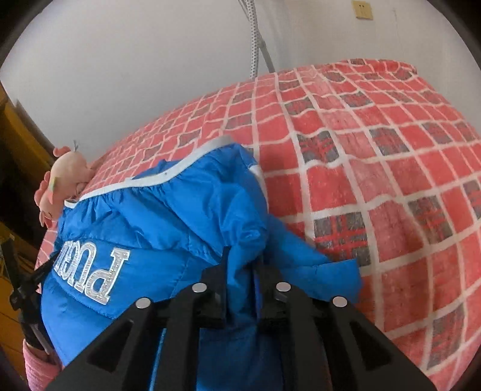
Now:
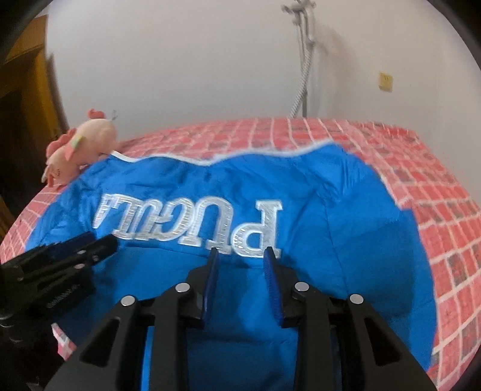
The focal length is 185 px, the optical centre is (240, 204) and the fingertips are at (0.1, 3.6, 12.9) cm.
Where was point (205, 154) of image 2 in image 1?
[137, 170]
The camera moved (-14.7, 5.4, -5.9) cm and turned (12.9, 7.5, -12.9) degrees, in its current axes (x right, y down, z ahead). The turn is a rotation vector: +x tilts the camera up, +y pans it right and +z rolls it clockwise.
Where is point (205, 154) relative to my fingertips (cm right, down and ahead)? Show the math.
Same point in image 1: (137, 170)
Lens distortion: too large to triangulate
Depth ≈ 34.7 cm
Right of the camera ≈ -6.9 cm
Down from the camera ≈ -9.6 cm
Offset = (right, down, depth) - fingertips = (-6.9, -9.6, 34.7) - (0.1, 3.6, 12.9) = (-7.0, -13.2, 21.8) cm
Would the fingertips close on that exact spot? no
